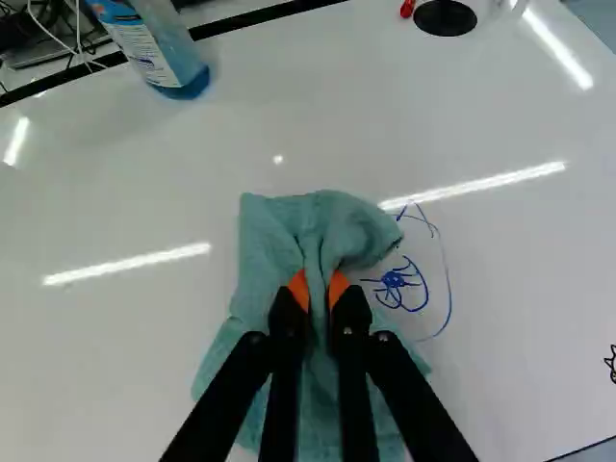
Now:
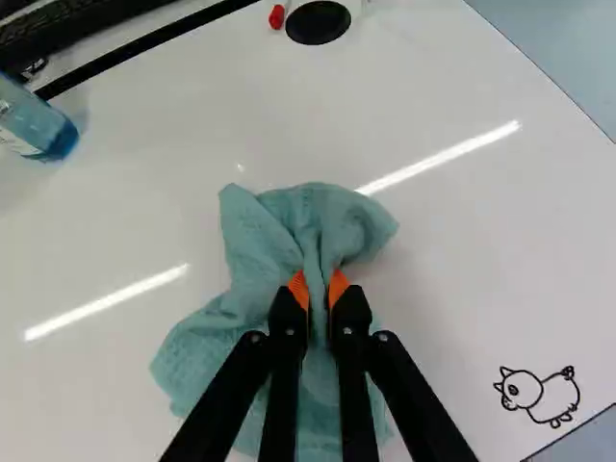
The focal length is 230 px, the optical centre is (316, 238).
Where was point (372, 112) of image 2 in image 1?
[496, 101]
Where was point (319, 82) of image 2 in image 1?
[444, 68]
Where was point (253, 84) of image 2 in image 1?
[380, 61]
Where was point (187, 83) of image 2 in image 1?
[316, 52]
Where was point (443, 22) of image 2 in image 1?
[562, 38]
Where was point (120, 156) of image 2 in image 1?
[250, 105]
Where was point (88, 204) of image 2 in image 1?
[217, 141]
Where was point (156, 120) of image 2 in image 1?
[285, 80]
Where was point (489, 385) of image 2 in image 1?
[600, 359]
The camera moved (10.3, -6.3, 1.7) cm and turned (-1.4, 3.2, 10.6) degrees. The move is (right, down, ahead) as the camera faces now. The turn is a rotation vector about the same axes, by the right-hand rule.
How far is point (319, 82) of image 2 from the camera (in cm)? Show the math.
In image 1: (444, 68)
Lens distortion: small
With the camera's turn undone = (444, 68) rotated by (1.4, -3.2, -10.6) degrees = (397, 44)
Shift in x = 397 - 319 = 78 px
Pixels from centre = 397 - 316 = 81 px
Depth = (focal length * move right - pixels from centre * move ahead) / shift = (230 * 10.3 - 81 * 1.7) / 78 = (2369 - 137.7) / 78 = 2231.3 / 78 = 28.6 cm
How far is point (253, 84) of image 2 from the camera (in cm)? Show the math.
In image 1: (380, 61)
Lens distortion: small
With the camera's turn undone = (380, 61) rotated by (1.4, -3.2, -10.6) degrees = (333, 46)
Shift in x = 333 - 253 = 80 px
Pixels from centre = 333 - 316 = 17 px
Depth = (focal length * move right - pixels from centre * move ahead) / shift = (230 * 10.3 - 17 * 1.7) / 80 = (2369 - 28.9) / 80 = 2340.1 / 80 = 29.3 cm
